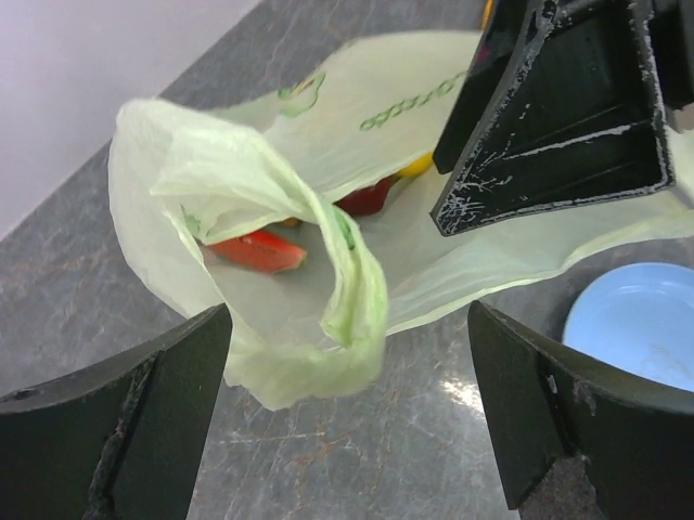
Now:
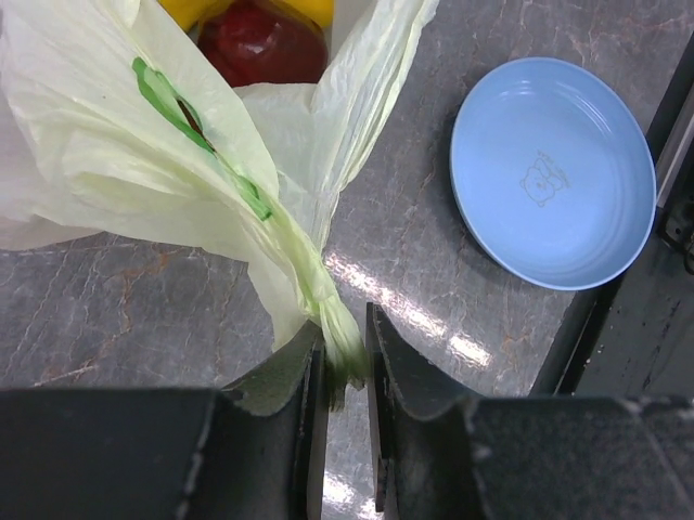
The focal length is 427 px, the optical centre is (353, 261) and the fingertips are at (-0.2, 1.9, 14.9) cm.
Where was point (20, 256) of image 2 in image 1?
[230, 443]
